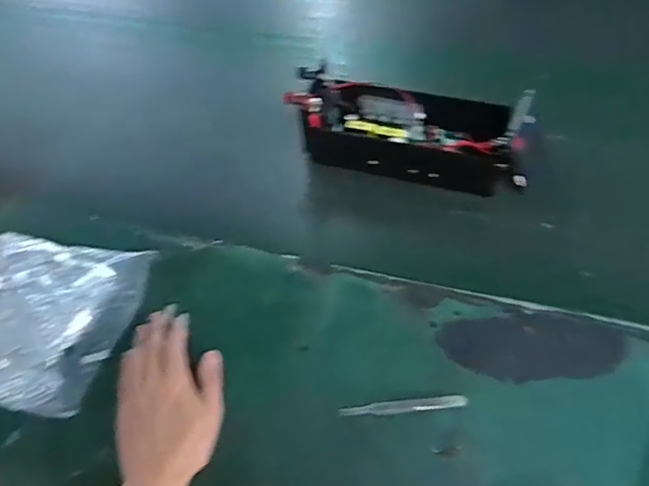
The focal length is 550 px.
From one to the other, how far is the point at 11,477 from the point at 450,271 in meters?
0.519

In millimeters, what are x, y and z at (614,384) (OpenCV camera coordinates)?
(265, 130, 476)

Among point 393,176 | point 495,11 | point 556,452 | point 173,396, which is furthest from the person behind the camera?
point 495,11

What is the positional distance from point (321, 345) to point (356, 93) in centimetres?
35.1

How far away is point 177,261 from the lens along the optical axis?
0.627m

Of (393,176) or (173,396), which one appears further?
(393,176)

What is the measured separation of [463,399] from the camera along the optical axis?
51.0 centimetres

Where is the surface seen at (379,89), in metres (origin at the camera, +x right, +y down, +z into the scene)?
(0.074, -0.202, 0.713)

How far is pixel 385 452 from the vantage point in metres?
0.494

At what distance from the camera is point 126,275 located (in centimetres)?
62.6

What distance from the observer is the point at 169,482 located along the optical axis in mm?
468

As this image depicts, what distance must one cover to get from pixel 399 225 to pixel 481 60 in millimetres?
423

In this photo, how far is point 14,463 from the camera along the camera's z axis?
568 mm

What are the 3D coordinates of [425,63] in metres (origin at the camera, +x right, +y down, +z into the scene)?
(0.205, -0.361, 1.080)

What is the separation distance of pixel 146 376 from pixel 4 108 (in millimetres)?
2134

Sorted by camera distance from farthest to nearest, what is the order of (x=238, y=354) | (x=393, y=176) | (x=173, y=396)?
(x=393, y=176) > (x=238, y=354) > (x=173, y=396)

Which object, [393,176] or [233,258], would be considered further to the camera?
[393,176]

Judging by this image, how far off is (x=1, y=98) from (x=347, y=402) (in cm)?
220.5

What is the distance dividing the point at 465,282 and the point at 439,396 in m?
0.199

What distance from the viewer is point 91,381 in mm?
577

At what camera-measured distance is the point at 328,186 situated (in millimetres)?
714

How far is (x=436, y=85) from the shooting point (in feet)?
3.447

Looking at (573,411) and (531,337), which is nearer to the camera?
(573,411)
